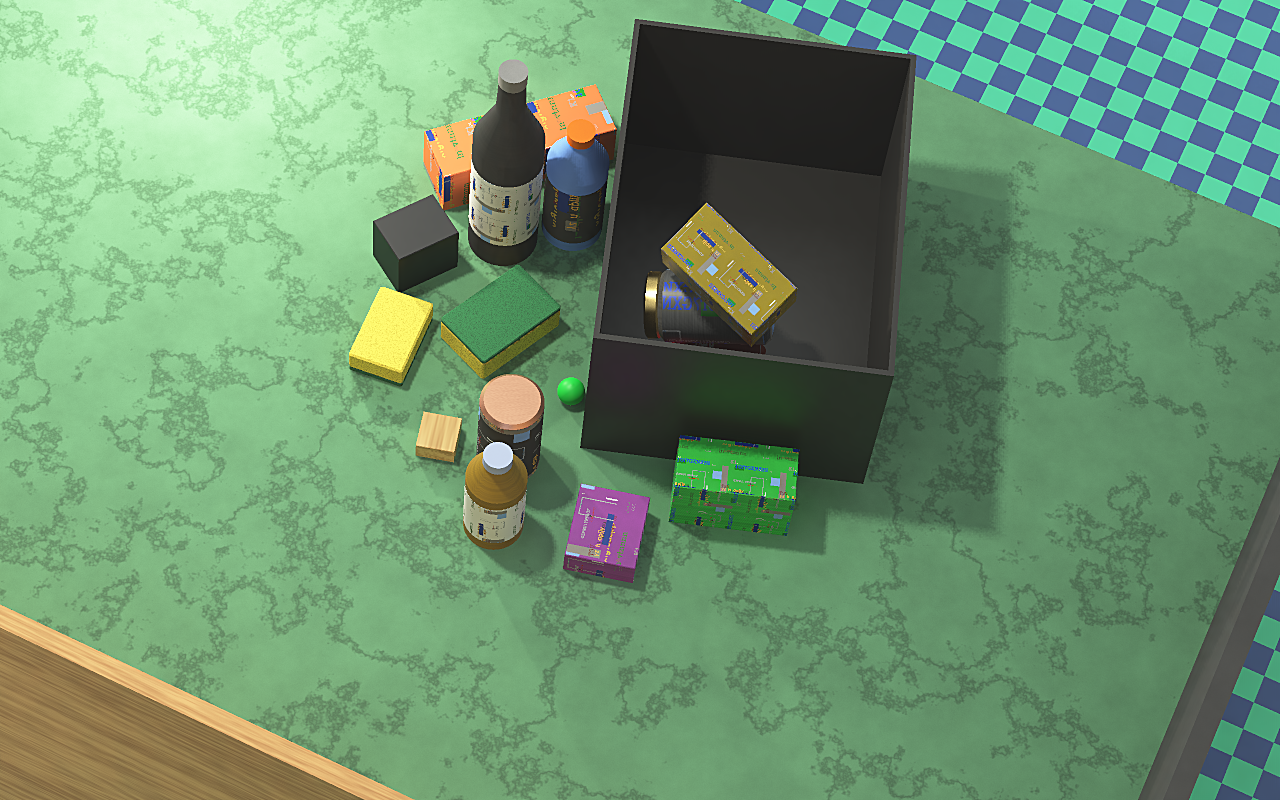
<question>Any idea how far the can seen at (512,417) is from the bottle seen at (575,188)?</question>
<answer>The vector from the can seen at (512,417) to the bottle seen at (575,188) has a length of 0.29m.</answer>
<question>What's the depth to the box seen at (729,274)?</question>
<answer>The depth of the box seen at (729,274) is 3.05m.</answer>
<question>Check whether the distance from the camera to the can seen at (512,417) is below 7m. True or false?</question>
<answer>true</answer>
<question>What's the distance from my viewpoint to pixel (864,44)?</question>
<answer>The range from the camera to pixel (864,44) is 4.24m.</answer>
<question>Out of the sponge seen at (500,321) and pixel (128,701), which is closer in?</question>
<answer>Comparing the sponge seen at (500,321) and pixel (128,701), the smaller distance from the camera belongs to pixel (128,701).</answer>
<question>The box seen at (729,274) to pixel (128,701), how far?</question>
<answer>From the box seen at (729,274) to pixel (128,701) it is 0.74m.</answer>
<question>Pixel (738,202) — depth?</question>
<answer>The estimated depth of pixel (738,202) from the camera is 3.36m.</answer>
